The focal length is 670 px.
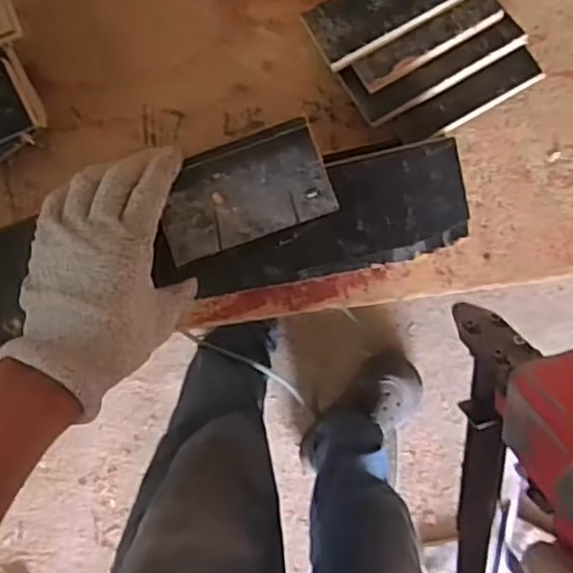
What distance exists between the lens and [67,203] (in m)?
0.430

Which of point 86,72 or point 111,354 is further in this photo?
point 86,72

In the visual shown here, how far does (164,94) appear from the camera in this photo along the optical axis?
0.582 m

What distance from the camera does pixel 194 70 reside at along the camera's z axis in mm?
577

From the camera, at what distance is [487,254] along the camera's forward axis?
629 mm

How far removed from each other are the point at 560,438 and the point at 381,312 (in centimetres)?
94.8

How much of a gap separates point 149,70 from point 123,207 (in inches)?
8.37

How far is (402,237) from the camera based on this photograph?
0.561m

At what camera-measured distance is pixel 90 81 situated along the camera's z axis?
1.887 ft

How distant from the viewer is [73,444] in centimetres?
133.9

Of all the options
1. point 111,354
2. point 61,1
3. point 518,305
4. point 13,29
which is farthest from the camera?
point 518,305

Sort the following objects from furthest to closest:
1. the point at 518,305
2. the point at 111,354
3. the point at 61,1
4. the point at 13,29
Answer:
1. the point at 518,305
2. the point at 61,1
3. the point at 13,29
4. the point at 111,354

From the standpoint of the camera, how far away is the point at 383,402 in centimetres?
128.8

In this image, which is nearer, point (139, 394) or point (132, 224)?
point (132, 224)

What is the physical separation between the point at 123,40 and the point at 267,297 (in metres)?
0.268

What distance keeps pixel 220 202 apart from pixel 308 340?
0.878m

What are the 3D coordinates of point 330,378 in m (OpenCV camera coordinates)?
(0.086, 0.176, 1.335)

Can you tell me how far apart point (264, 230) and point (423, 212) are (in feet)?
0.538

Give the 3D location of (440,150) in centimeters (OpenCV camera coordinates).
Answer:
(12.7, -11.2, 53.9)

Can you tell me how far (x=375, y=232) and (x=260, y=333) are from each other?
65.0 cm

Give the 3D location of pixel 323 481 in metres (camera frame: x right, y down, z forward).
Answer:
(0.056, 0.297, 1.068)

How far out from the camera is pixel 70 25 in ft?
1.828

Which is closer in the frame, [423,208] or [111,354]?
[111,354]
